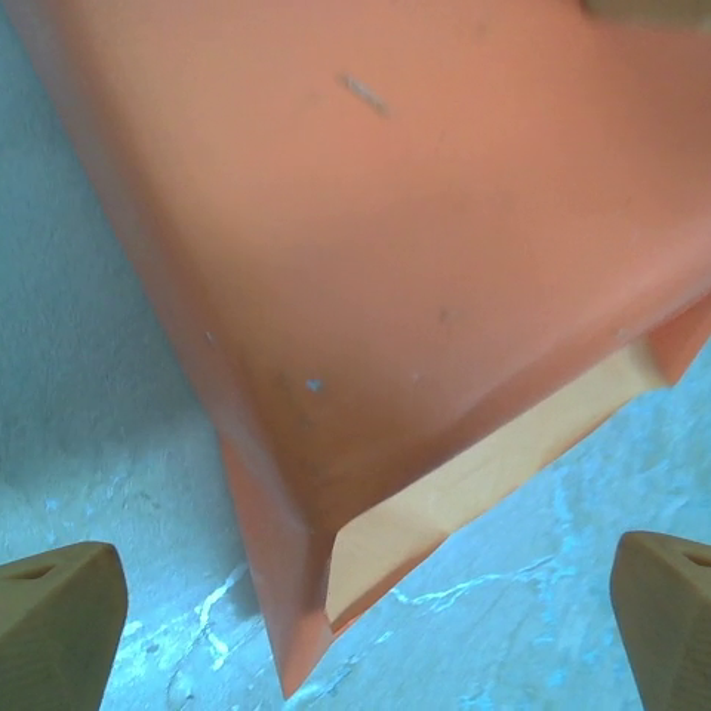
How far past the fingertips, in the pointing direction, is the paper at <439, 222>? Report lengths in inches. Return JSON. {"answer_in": 1.0}
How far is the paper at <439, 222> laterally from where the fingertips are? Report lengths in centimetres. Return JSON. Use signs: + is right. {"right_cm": 1.2}
